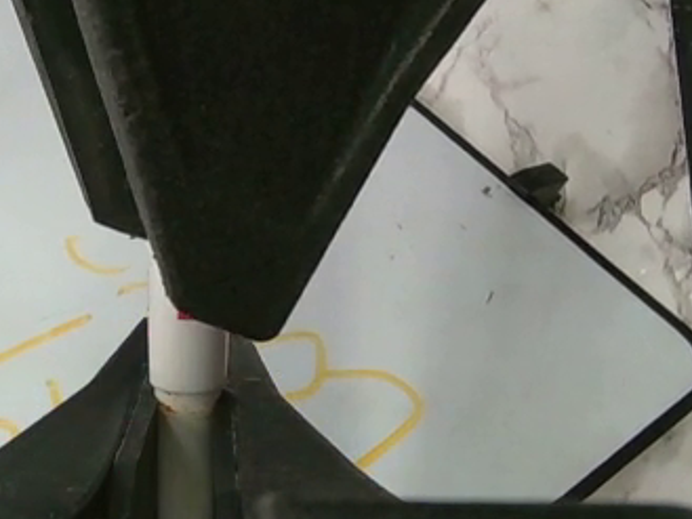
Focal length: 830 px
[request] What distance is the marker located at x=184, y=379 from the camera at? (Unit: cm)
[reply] 10.3 cm
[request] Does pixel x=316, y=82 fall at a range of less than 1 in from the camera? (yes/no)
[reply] No
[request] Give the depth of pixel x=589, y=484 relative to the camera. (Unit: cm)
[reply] 30.1 cm
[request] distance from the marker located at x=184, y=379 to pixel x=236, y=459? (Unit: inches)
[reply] 0.8 in
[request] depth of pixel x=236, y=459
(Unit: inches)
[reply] 3.4 in
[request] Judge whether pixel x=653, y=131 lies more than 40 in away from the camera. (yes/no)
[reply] No
